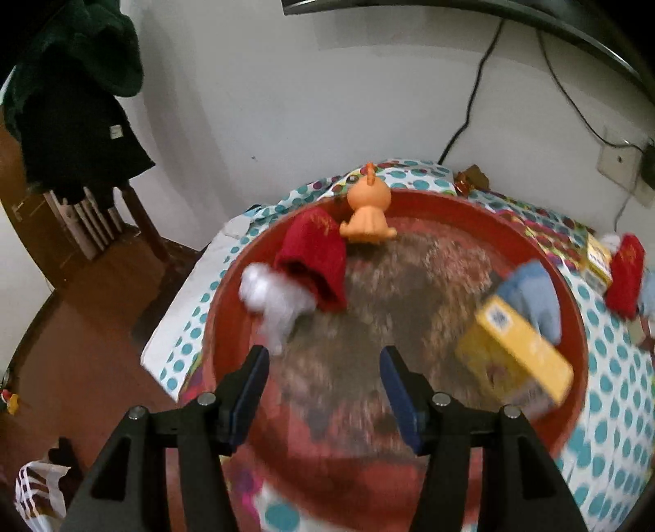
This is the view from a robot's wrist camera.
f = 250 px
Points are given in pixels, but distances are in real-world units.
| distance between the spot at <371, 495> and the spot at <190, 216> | 45.2 inches |
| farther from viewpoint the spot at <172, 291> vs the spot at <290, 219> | The spot at <172, 291> |
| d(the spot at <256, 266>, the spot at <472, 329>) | 7.1 inches |
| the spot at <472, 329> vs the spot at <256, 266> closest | The spot at <472, 329> |
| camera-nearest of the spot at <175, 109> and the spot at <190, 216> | The spot at <175, 109> |
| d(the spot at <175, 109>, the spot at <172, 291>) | 23.3 inches |
